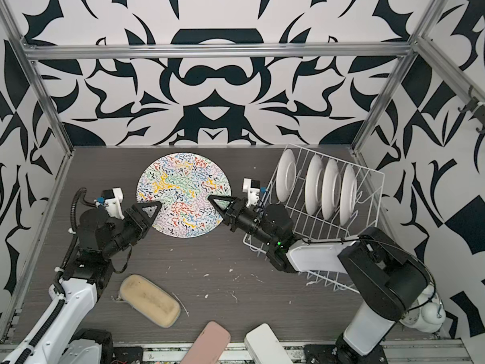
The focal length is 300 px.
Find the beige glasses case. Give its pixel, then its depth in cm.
(150, 300), 81.7 cm
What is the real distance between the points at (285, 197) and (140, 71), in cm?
65.0
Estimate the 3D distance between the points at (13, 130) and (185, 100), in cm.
56.9
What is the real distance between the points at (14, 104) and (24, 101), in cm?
4.3
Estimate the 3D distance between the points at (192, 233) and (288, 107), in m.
0.67
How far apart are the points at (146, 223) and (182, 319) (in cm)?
30.4
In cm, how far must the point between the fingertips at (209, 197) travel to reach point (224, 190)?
4.5
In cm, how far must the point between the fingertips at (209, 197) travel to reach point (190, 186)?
6.4
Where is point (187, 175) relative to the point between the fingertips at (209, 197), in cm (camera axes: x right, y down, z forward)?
-6.2, -6.1, 2.6
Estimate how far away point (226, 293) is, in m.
0.87
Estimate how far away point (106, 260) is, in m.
0.64
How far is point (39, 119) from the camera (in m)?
1.09
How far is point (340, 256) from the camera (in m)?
0.52
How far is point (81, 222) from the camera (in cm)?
61.3
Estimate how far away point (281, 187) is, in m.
0.99
